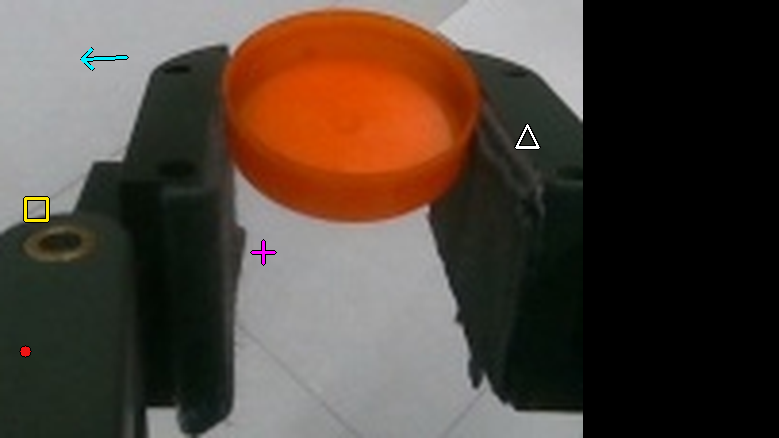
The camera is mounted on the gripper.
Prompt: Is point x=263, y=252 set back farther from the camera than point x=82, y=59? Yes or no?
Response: no

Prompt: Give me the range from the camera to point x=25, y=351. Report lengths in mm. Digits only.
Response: 63

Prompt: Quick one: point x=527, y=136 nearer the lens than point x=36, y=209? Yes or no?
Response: yes

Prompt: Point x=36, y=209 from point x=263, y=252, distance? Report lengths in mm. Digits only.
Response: 50

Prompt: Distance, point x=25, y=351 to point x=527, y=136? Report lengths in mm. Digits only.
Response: 56

